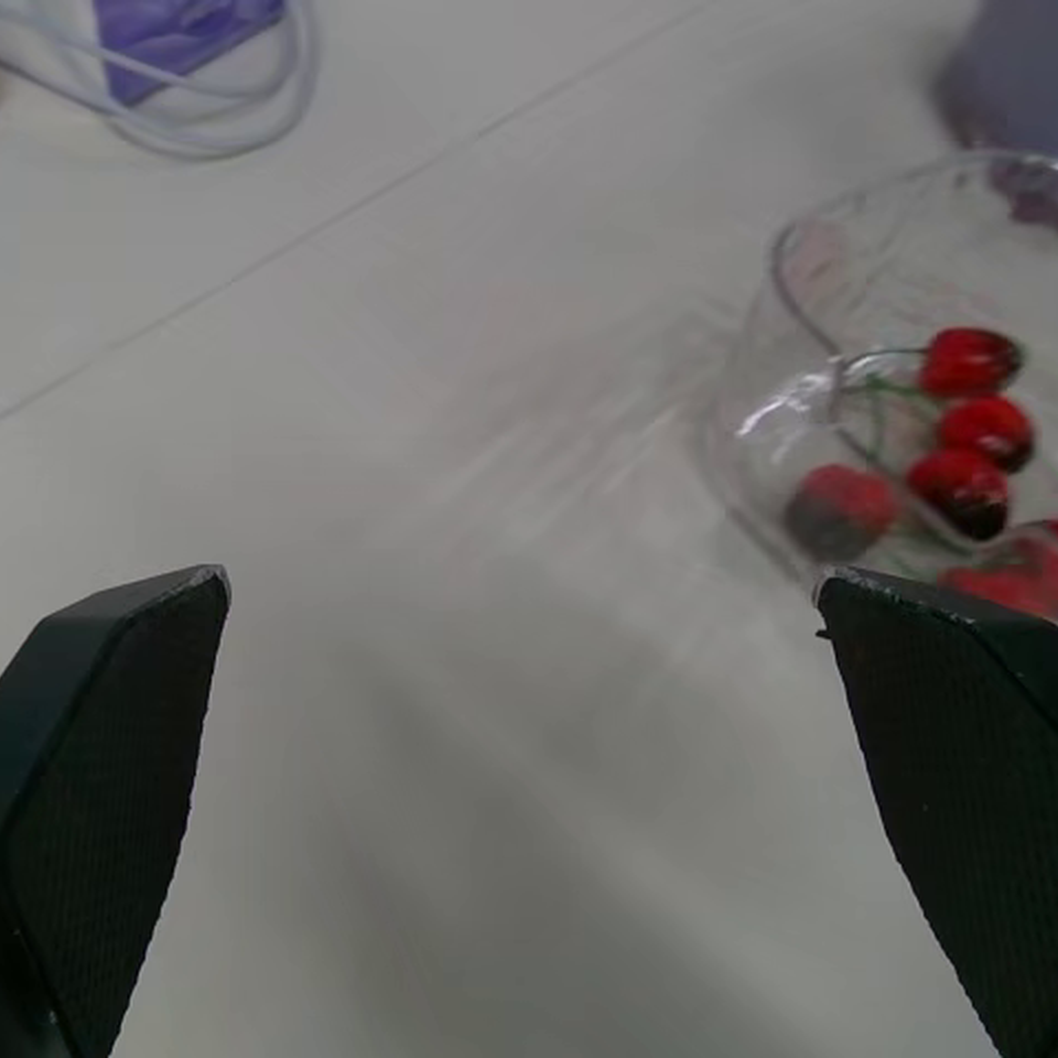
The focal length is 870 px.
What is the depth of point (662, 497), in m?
0.268
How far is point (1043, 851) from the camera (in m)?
0.065
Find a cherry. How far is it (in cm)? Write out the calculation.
Location: (959, 483)
Edge pixels: (927, 456), (1005, 521)
Apparent span = sqrt((1005 - 927)^2 + (521 - 456)^2) = 102 px
True span: about 3.0 cm
Distance = focal length * true span / apparent span = 870 * 3.0 / 102 = 25.6 cm
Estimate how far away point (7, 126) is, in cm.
34.7
